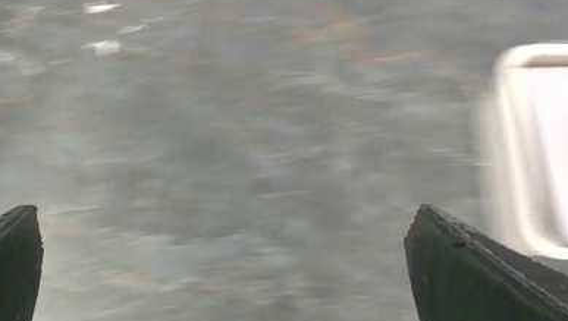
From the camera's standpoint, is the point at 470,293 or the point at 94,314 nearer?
the point at 470,293

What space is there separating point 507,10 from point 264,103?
0.498 feet

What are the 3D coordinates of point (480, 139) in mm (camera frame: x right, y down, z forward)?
(106, -11, 354)

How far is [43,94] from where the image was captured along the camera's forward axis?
0.333 m

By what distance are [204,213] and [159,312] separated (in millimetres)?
55

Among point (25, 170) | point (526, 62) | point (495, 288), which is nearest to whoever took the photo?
point (495, 288)

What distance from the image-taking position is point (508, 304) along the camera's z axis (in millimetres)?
99

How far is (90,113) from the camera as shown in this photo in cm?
33.4

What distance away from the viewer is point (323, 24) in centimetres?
36.0

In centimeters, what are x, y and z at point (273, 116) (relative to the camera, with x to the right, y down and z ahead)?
(-0.6, -2.4, 34.5)

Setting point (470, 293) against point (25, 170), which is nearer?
point (470, 293)

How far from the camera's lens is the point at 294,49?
13.97 inches

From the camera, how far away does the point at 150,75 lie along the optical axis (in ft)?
1.124

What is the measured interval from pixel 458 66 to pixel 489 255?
0.268 meters

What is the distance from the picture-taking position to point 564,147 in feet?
0.973

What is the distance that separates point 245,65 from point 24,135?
0.412 feet

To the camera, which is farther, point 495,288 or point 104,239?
point 104,239

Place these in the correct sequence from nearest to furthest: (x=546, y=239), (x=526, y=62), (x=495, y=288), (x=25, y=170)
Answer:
1. (x=495, y=288)
2. (x=546, y=239)
3. (x=526, y=62)
4. (x=25, y=170)

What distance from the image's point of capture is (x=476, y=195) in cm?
34.6

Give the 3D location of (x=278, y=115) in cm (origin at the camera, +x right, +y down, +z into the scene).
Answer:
(-0.4, -2.5, 34.5)

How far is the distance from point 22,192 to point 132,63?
0.298 feet

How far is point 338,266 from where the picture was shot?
12.99 inches

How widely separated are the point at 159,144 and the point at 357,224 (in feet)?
0.369
